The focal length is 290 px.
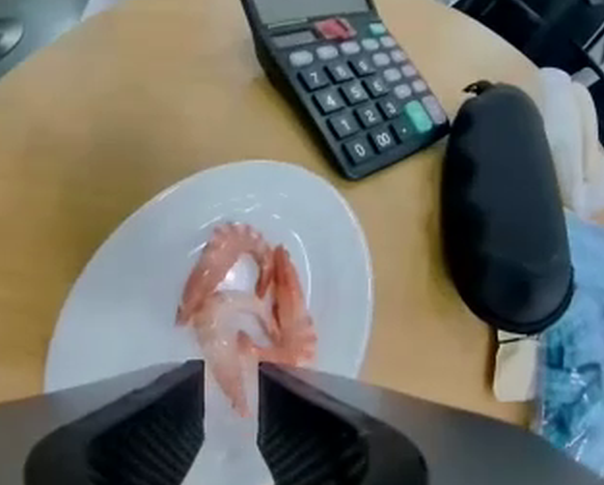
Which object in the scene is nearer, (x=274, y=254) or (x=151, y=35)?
(x=274, y=254)

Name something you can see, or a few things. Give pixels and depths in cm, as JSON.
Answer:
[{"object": "plate", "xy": [107, 310], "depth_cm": 10.3}]

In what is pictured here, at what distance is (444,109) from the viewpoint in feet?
0.764

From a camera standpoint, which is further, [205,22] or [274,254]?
[205,22]

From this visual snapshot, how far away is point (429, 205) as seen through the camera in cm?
19.1

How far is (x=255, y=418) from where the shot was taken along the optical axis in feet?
0.386

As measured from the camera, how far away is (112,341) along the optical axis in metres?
0.103

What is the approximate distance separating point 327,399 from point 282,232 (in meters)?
0.079

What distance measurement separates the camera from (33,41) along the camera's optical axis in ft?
2.581

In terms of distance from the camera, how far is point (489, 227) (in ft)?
0.472

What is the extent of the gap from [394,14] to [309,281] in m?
0.311

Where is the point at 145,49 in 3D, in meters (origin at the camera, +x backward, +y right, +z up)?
(-0.155, -0.102, 0.134)

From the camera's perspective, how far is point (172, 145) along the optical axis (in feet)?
0.469

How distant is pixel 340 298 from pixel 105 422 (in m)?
0.108

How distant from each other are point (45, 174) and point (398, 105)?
0.219 m

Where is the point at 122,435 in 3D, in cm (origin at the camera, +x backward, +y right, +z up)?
(-5.8, -4.3, -5.1)

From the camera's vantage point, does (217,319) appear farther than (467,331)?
No

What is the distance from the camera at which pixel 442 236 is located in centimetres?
18.7
